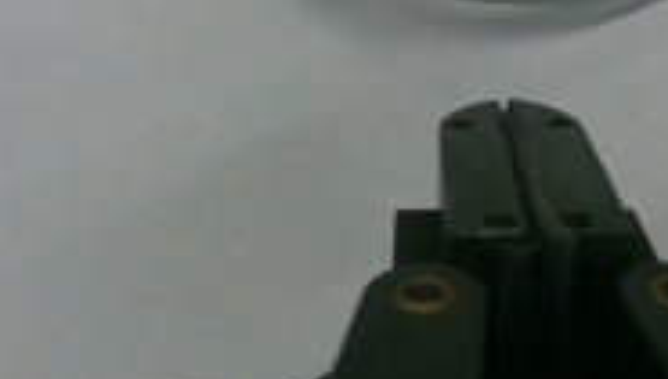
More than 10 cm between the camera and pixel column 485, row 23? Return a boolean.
True

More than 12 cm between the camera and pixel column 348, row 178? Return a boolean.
True

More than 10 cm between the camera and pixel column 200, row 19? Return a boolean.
True

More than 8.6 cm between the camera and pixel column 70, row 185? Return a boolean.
True

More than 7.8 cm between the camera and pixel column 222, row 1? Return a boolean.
True

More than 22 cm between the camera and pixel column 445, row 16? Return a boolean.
False

